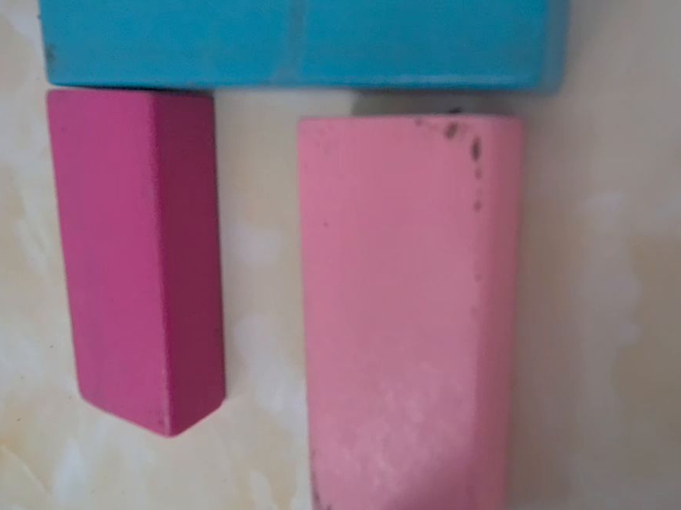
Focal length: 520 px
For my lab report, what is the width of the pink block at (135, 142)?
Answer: 1.2 inches
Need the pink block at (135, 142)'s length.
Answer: 2.3 inches
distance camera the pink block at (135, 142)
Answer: 3.5 inches
